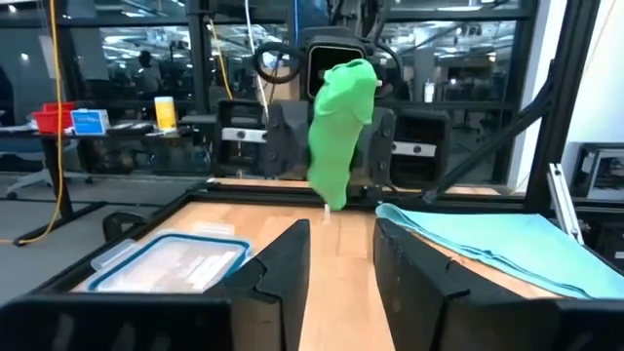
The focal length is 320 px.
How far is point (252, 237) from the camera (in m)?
0.544
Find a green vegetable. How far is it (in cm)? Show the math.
Pixel: (341, 128)
Opposite edges: (310, 125), (358, 137)
Apparent size = √((358 - 310)² + (137 - 125)²) = 49 px
Actual size ≈ 2.4 cm
Depth = focal length × actual size / apparent size = 320 × 2.4 / 49 = 15.7 cm
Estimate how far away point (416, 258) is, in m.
0.075
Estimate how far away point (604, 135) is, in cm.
284.1
